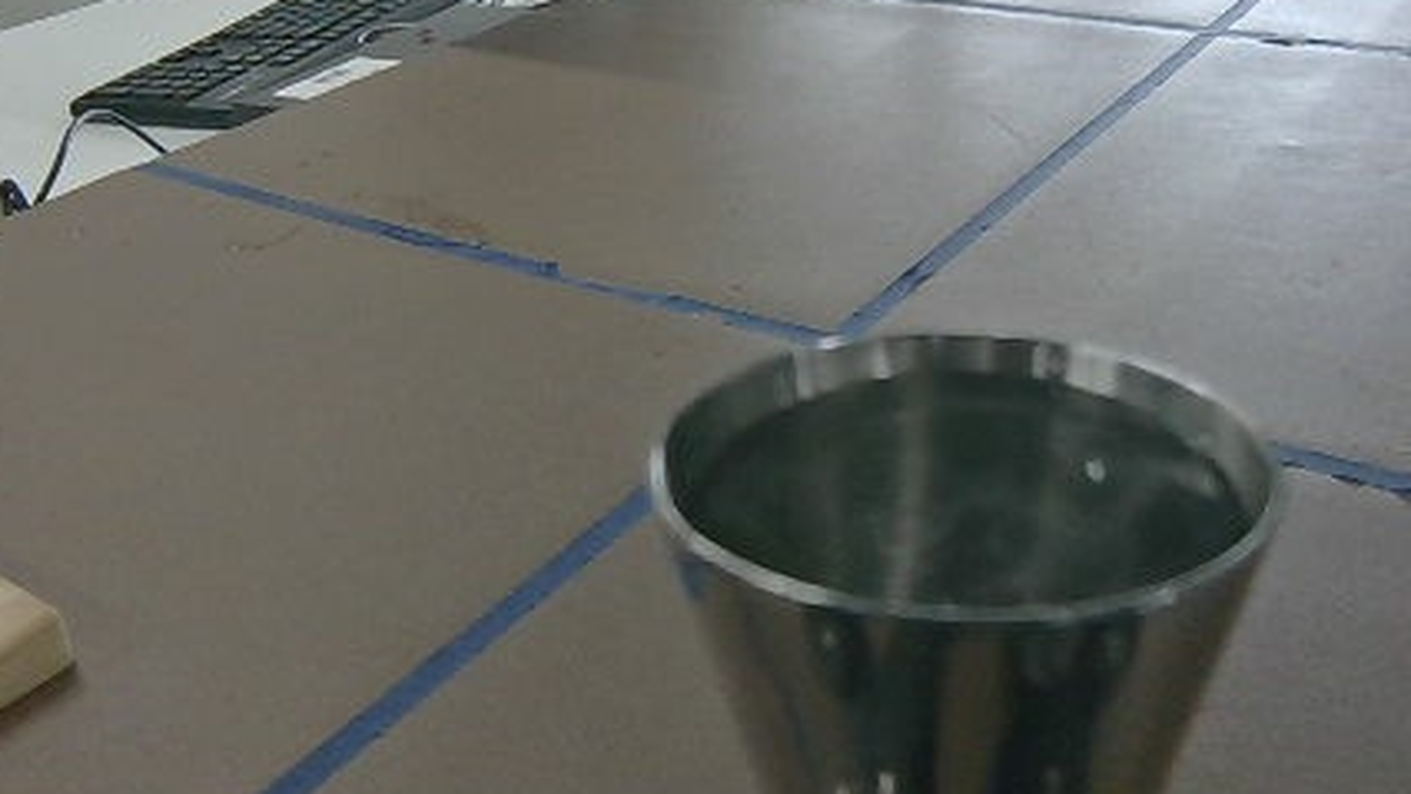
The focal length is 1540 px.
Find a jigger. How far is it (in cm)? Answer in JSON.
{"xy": [971, 722], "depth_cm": 14.3}
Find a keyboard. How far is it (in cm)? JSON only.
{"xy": [253, 64], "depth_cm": 118.0}
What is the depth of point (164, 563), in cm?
44.3
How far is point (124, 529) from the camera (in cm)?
46.0
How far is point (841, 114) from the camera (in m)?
0.77
